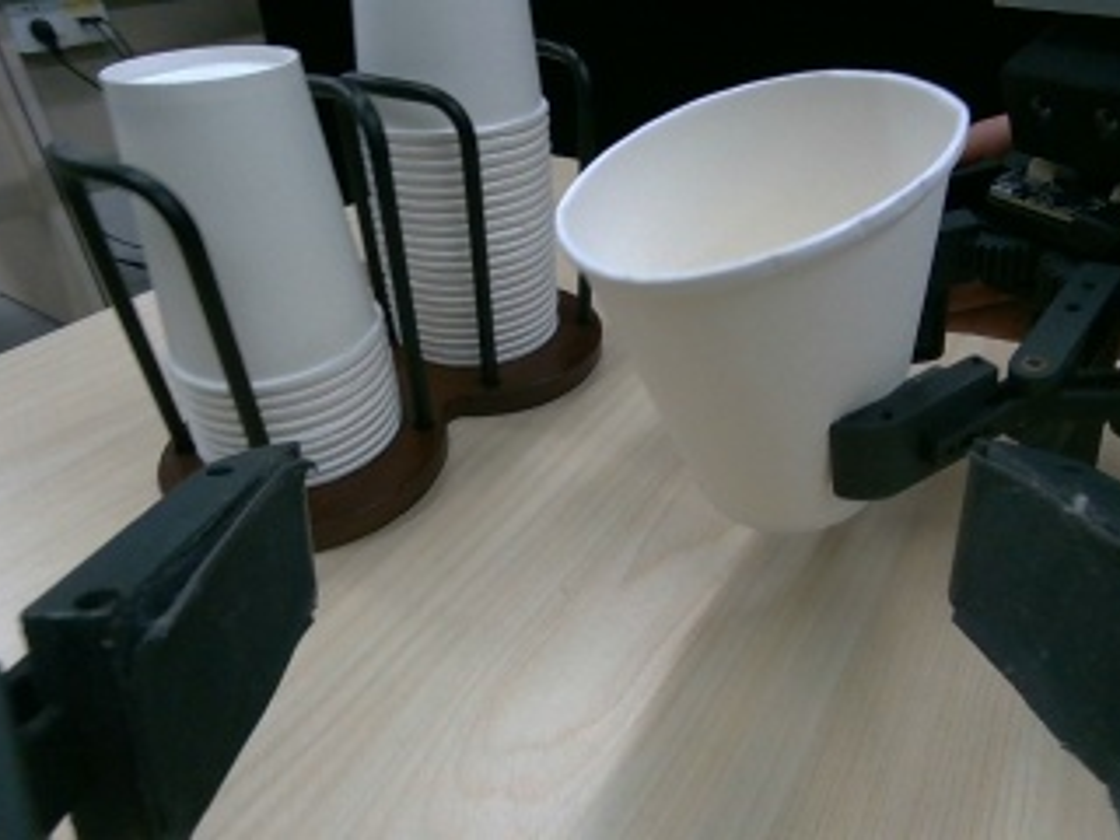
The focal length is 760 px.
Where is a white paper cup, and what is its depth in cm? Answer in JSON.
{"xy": [747, 222], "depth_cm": 18.9}
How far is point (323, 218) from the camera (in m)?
0.233
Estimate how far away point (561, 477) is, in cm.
28.5
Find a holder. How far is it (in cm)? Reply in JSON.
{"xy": [355, 502], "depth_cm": 25.9}
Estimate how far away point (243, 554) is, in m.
0.078
